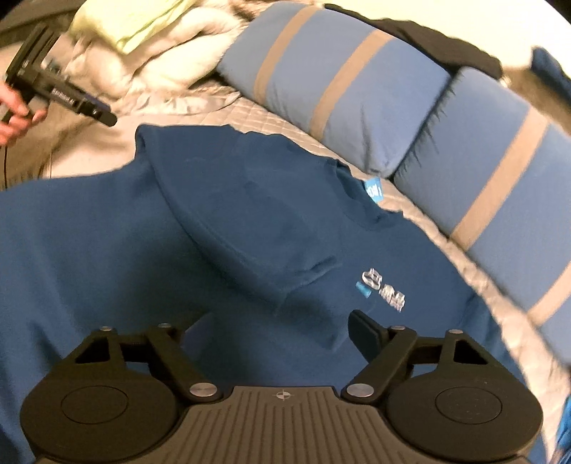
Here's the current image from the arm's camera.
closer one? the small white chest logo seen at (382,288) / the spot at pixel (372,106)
the small white chest logo seen at (382,288)
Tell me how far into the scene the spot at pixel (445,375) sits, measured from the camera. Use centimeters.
5.7 cm
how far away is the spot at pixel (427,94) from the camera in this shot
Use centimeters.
40.4 cm
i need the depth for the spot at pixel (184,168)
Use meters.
0.334 m
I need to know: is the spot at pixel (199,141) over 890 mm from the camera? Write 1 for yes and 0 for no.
0
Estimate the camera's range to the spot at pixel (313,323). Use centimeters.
22.9 cm
